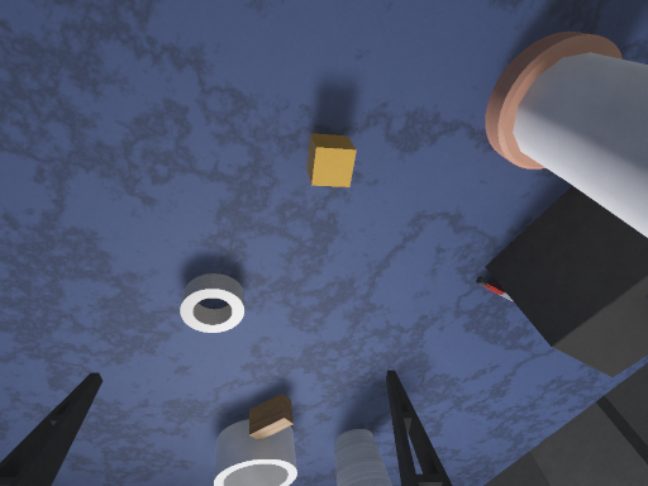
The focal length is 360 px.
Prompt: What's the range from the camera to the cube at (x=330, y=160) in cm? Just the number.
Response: 23.5

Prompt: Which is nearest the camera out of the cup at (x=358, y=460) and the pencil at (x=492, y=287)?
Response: pencil

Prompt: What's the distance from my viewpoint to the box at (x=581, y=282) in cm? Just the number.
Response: 27.7

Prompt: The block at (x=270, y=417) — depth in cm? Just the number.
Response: 40.7

